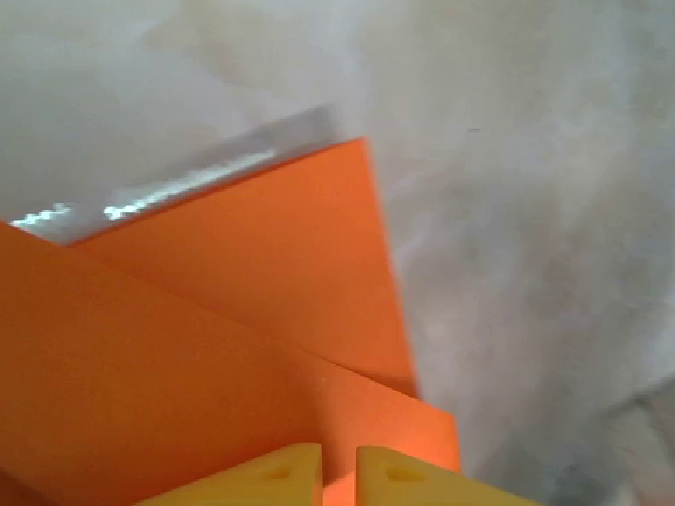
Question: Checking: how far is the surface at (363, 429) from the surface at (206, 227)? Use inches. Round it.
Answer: 2 inches

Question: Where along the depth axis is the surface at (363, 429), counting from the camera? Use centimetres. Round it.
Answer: 10 centimetres

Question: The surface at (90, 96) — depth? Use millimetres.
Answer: 73 millimetres

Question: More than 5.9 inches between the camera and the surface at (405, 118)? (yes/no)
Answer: No

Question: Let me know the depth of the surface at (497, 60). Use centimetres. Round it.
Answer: 13 centimetres

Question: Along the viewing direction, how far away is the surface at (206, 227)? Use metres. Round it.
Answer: 0.08 metres

